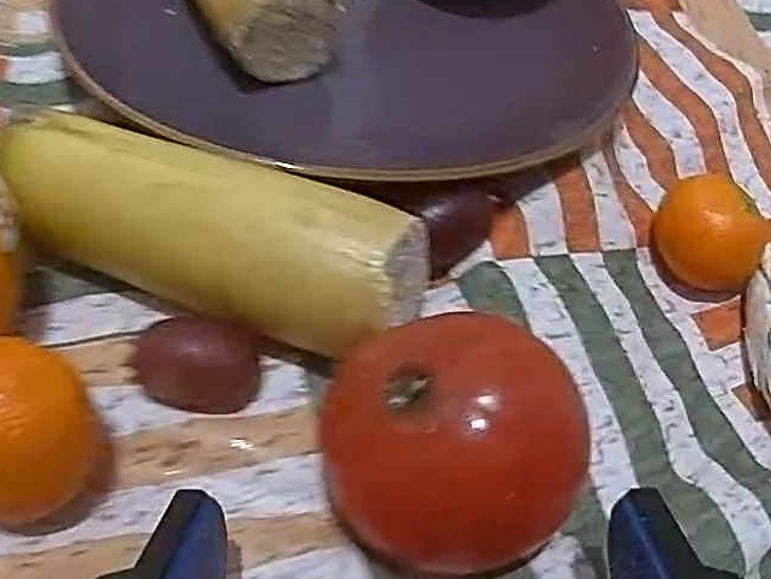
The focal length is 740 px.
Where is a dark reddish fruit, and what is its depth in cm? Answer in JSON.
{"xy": [189, 360], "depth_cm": 14.9}
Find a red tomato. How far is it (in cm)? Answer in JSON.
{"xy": [455, 448], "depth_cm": 11.8}
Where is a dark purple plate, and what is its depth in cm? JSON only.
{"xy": [442, 84], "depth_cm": 22.3}
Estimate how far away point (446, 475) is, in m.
0.118
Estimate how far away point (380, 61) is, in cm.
22.4
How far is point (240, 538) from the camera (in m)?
0.137
